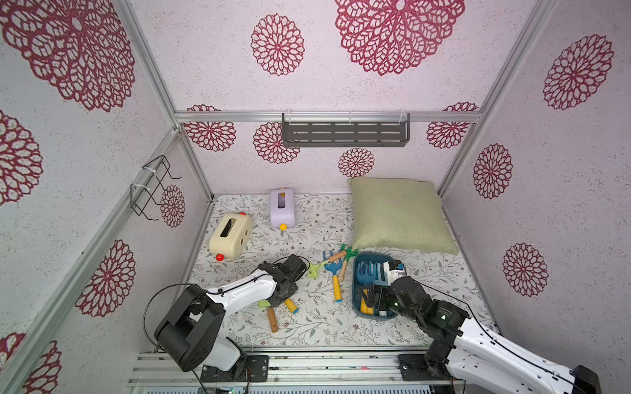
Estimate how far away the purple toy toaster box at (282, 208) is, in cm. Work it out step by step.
Edge pixels: (269, 208), (294, 208)
Physical size ≈ 11.0 cm
Size in pixels = 294 - 269 = 25 px
Focal length ≈ 240 px
Depth = focal length * physical size / size in pixels = 240 * 11.0 / 25 = 105.6 cm
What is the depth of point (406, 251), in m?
1.031
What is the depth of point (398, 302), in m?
0.659
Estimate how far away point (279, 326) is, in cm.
84.1
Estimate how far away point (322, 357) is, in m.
0.789
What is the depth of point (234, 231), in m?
0.971
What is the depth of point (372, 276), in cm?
93.1
